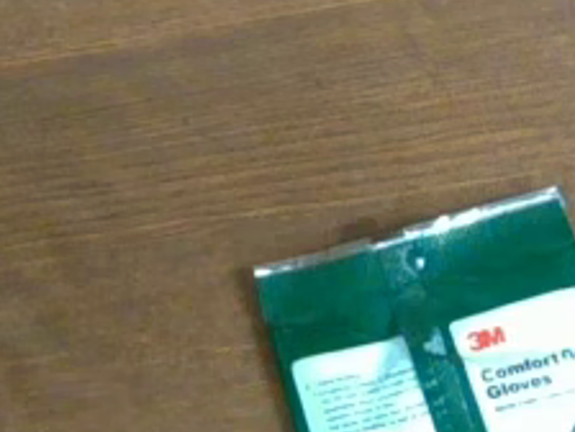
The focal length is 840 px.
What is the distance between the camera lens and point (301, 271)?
0.383m

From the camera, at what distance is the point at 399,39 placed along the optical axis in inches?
16.48

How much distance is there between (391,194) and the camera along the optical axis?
0.397 meters

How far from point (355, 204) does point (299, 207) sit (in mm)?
27

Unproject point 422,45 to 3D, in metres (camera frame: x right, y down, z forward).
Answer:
(0.067, -0.086, 0.418)

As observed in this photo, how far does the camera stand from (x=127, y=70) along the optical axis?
16.53 inches

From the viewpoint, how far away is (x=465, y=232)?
1.252ft

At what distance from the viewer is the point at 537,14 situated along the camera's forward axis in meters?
0.420

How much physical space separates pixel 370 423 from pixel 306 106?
15.3 centimetres

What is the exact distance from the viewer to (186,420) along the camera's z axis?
1.219 ft

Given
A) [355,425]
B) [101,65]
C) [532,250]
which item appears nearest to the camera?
[355,425]

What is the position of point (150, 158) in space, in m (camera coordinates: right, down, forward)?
(-0.068, -0.029, 0.406)

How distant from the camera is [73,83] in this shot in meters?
0.419

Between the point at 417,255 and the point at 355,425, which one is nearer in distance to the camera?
the point at 355,425

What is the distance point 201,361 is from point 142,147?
0.108 metres

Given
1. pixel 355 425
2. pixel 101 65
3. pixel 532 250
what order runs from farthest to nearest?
pixel 101 65, pixel 532 250, pixel 355 425

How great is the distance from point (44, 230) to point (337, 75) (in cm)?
16.2

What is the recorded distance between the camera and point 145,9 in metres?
0.429

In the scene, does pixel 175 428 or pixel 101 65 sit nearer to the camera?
pixel 175 428

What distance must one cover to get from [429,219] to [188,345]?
12.5 cm

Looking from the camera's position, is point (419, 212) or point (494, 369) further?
point (419, 212)

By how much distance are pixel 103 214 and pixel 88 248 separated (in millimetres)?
18

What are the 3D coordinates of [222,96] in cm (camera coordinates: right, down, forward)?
(-3.3, -6.0, 41.4)
